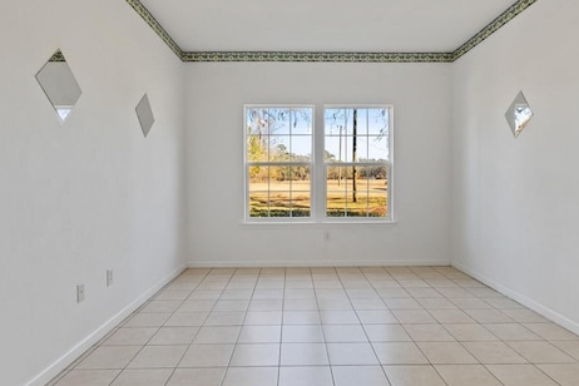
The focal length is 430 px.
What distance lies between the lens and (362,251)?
554 centimetres

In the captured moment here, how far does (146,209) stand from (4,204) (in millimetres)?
1996

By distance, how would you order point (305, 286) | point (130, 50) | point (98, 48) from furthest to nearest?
point (305, 286)
point (130, 50)
point (98, 48)

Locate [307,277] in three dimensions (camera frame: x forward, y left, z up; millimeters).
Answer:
(4969, -213, -974)

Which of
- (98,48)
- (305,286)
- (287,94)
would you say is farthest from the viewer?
(287,94)

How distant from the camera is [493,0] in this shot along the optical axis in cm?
377

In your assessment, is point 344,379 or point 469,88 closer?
point 344,379

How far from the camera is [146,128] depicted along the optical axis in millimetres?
4113

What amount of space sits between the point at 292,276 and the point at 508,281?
228cm

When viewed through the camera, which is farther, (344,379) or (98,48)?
(98,48)

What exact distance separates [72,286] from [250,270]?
9.21 feet

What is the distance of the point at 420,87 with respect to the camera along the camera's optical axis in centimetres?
544

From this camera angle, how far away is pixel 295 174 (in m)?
5.61

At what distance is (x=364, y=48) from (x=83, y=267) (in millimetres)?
3925

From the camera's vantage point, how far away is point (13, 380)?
7.21 feet

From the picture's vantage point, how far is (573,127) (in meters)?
3.09

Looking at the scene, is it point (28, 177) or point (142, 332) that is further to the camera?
point (142, 332)

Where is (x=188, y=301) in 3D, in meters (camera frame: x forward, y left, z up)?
(4.11, 0.95, -1.02)

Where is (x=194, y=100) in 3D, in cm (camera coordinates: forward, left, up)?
(546, 119, 117)

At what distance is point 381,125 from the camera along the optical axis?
18.3 ft

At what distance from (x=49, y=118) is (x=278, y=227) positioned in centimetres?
338

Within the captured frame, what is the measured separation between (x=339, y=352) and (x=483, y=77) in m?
3.37

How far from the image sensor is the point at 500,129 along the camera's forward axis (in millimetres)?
4182
